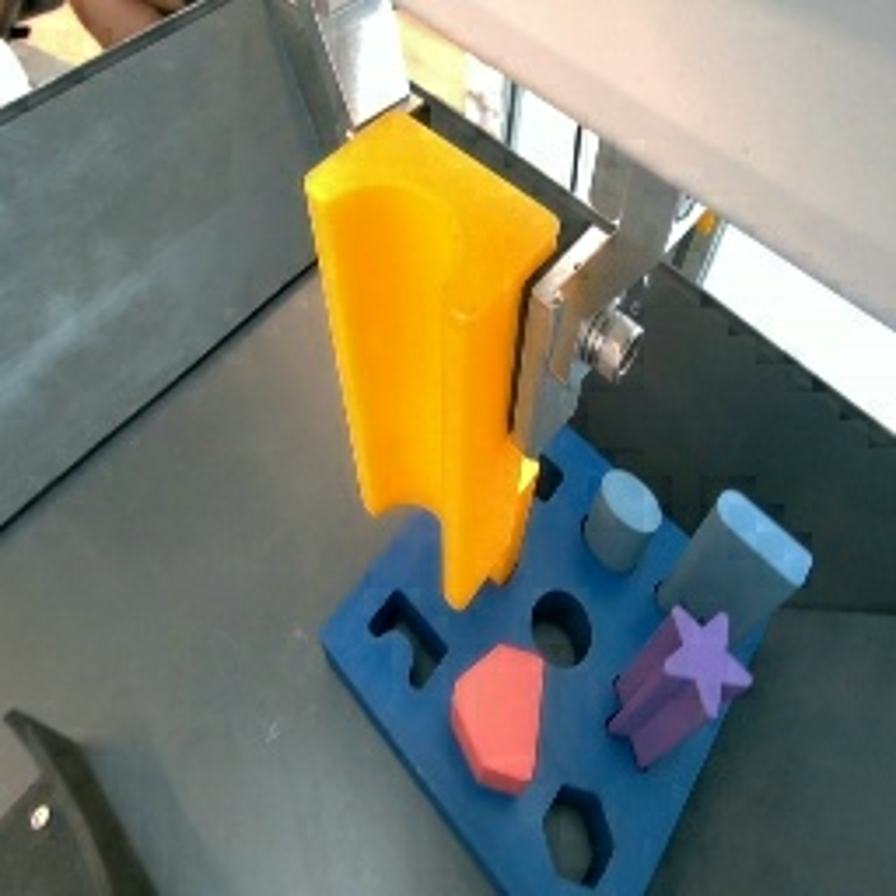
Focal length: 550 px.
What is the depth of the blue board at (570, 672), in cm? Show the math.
Physical size ≈ 18.8 cm
Opposite edges: (420, 785), (655, 609)
Size in pixels = √((655 − 420)² + (785 − 609)²) = 294 px
Distance from the camera = focal length × physical size / size in pixels = 550 × 18.8 / 294 = 35.2 cm
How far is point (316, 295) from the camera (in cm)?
58.1
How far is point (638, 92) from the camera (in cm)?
7.0
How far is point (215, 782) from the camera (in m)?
0.383
